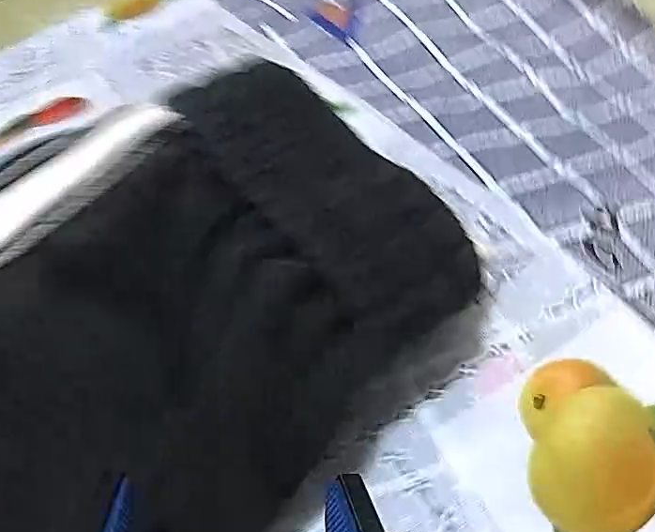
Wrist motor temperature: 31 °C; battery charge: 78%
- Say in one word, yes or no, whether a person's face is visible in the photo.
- No
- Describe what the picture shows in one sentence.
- A black piece of fabric with a white stripe lies on a pale, fruit-patterned surface, next to a grey checked cloth with white lines.
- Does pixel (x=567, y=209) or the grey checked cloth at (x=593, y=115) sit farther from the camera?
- The grey checked cloth at (x=593, y=115).
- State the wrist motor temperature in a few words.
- 31 °C
